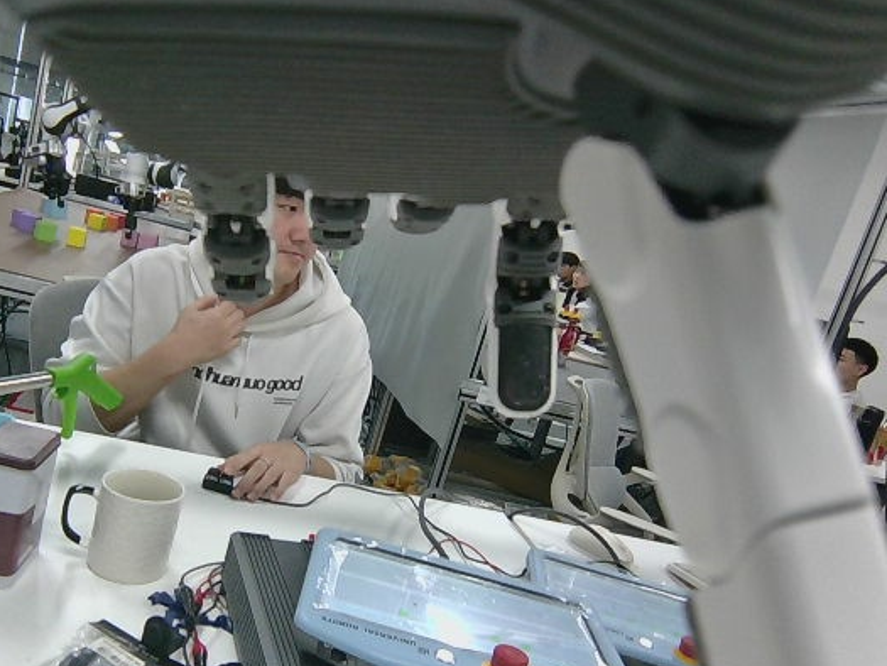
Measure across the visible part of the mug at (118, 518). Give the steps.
Actual size ≈ 11.3 cm
Endpoints: (104, 576), (131, 468)
Apparent size = sqrt((131 - 104)^2 + (576 - 468)^2) = 111 px
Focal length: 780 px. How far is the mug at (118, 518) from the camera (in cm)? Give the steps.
Distance = focal length * actual size / apparent size = 780 * 11.3 / 111 = 79.4 cm
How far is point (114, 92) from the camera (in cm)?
8.1
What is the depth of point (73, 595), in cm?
71.9
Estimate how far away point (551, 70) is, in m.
0.071
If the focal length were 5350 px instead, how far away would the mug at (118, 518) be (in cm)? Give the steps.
Distance = focal length * actual size / apparent size = 5350 * 11.3 / 111 = 544.6 cm
